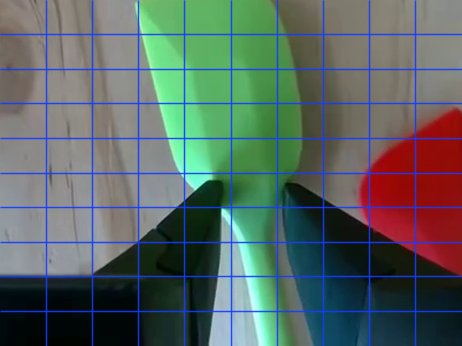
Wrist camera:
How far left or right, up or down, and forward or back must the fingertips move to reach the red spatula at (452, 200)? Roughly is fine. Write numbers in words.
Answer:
five centimetres right; zero centimetres up; one centimetre back
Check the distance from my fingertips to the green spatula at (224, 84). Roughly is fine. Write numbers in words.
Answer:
four centimetres
